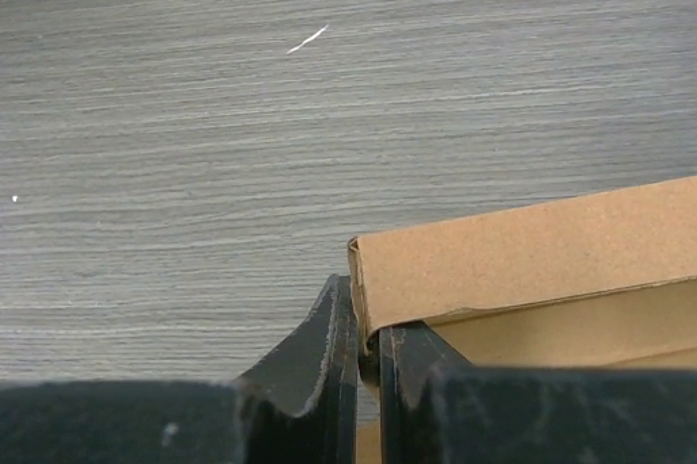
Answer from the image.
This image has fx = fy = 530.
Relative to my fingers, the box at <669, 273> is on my right.
